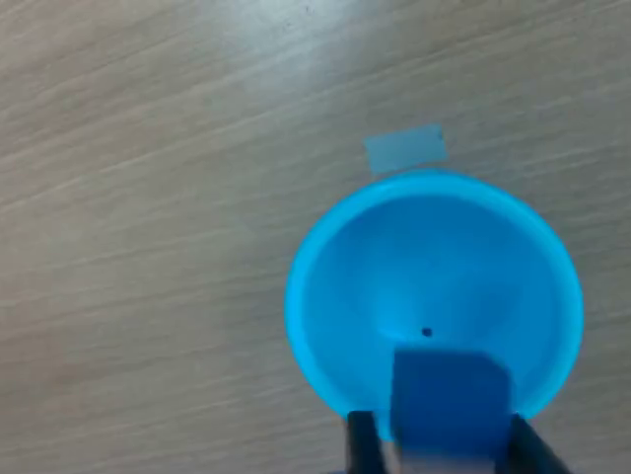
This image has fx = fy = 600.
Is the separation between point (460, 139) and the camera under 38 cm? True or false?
True
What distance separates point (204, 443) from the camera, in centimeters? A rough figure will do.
33 cm
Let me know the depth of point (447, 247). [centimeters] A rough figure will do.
27 cm
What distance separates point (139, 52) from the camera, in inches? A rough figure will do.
11 in
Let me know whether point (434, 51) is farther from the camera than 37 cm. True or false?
False
